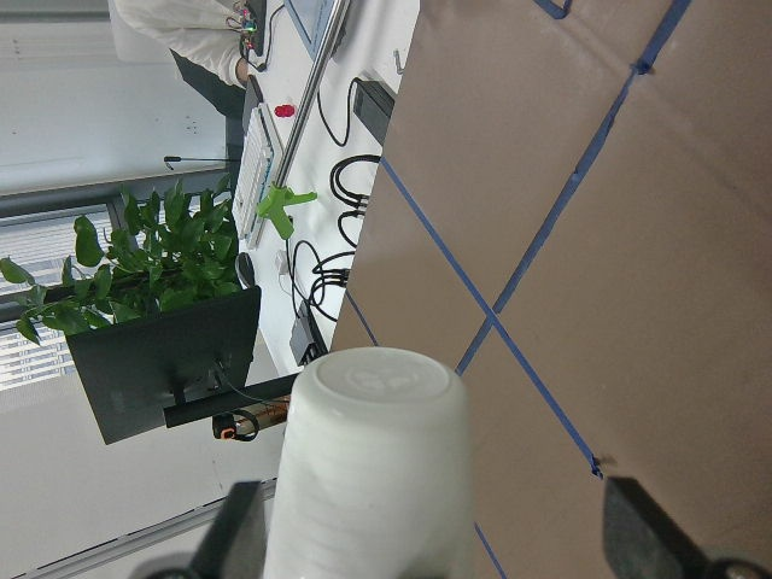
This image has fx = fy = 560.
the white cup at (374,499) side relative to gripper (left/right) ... Left.
